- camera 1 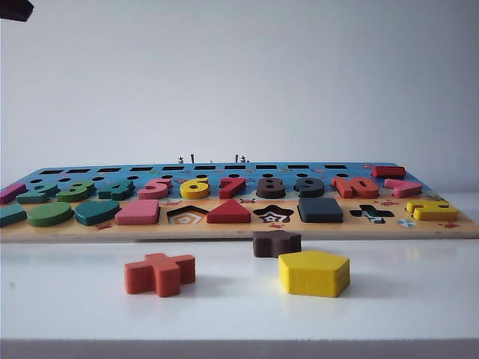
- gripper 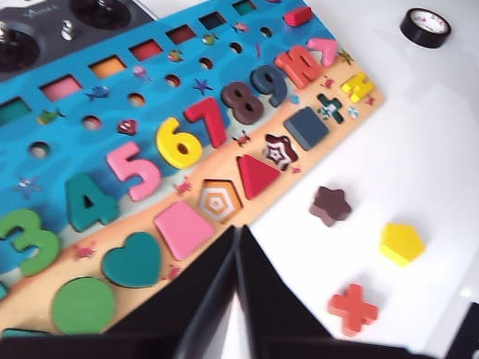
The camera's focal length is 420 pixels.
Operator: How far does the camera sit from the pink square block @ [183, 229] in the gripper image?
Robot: 0.311 m
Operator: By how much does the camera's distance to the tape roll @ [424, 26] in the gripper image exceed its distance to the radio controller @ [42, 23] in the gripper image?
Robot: 0.225 m
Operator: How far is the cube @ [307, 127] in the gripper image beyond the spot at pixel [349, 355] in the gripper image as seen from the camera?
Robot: 0.356 m
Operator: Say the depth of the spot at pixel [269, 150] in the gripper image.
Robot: 0.379 m
